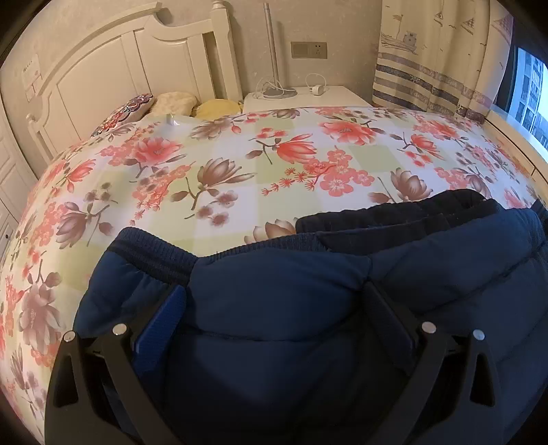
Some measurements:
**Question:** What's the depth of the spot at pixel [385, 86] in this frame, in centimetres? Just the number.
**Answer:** 62.8

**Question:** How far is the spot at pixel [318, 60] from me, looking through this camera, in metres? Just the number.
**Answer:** 0.786

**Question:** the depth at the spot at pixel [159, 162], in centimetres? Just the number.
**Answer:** 26.5

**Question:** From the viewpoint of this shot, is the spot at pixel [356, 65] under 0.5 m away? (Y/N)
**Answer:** N.

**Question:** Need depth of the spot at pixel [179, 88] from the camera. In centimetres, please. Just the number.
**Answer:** 80.0

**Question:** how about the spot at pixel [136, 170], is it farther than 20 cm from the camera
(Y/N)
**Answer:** Y.

